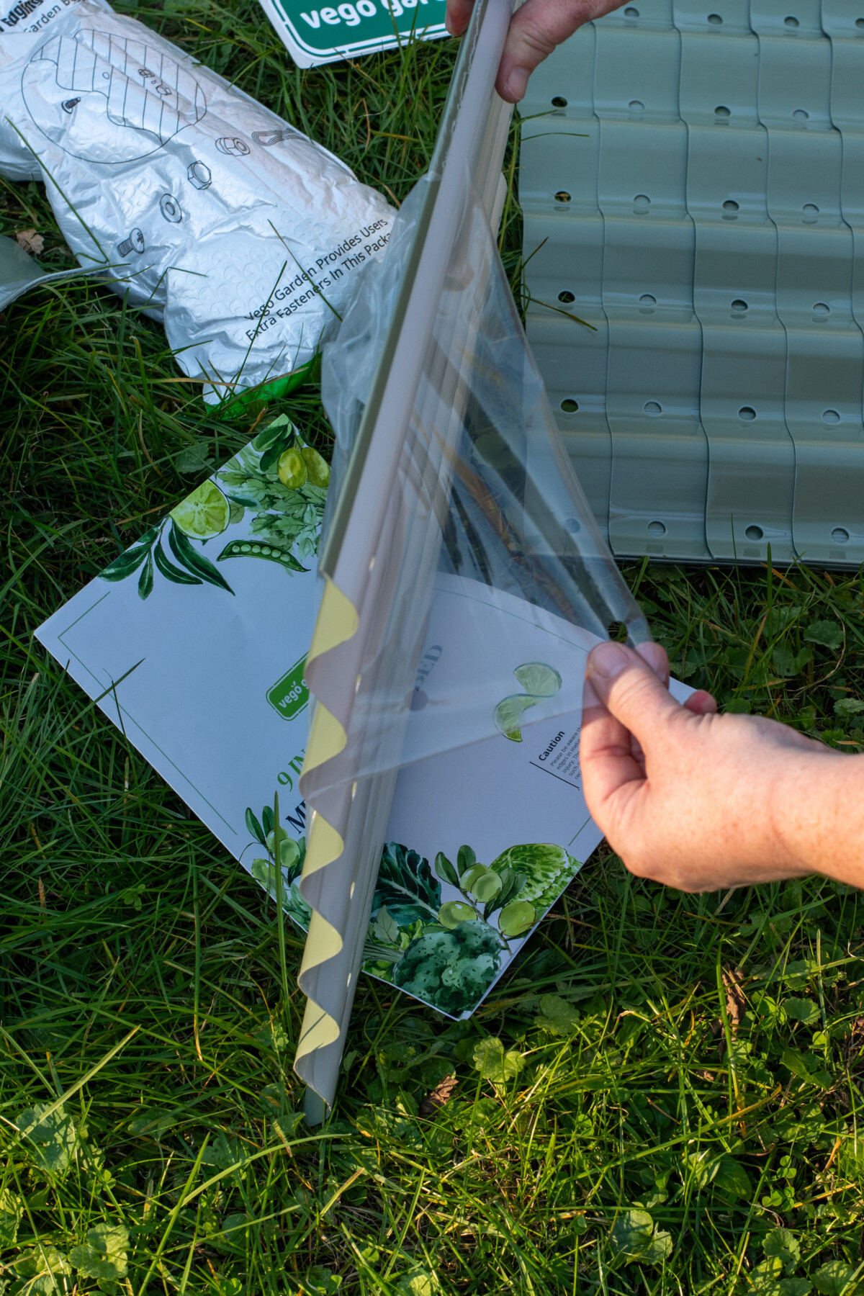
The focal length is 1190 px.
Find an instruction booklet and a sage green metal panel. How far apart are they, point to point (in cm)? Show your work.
Instruction booklet: at (249, 718), depth ≈ 58.2 cm
Sage green metal panel: at (649, 291), depth ≈ 66.5 cm
Difference in the image plane ≈ 31.5 cm
Depth difference = 66.5 - 58.2 = 8.3 cm
Total distance = sqrt(difference in the image plane^2 + depth difference^2) = sqrt(31.5^2 + 8.3^2) = 32.6 cm
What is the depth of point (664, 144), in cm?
68.4
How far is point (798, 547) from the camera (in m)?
0.63
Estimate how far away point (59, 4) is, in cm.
62.9
